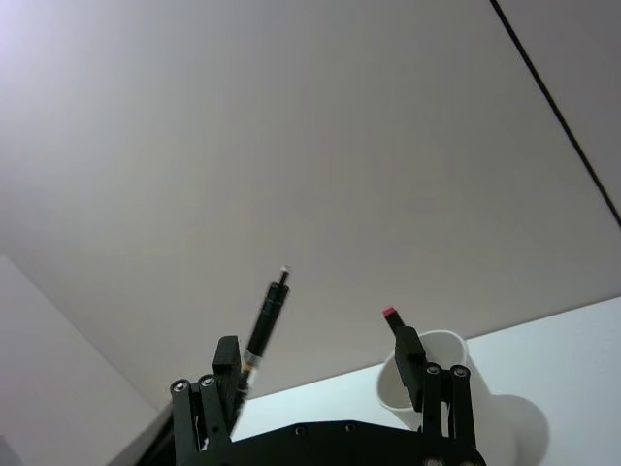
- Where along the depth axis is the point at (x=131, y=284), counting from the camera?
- approximately 70.2 centimetres
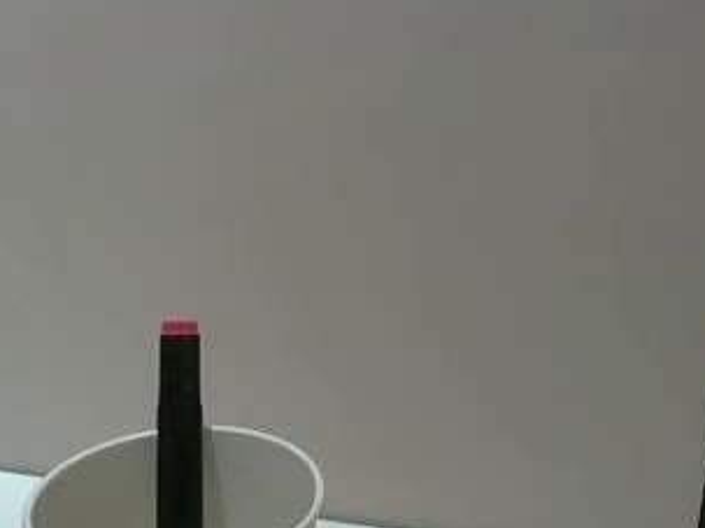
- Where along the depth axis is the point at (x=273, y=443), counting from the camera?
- approximately 31.3 centimetres
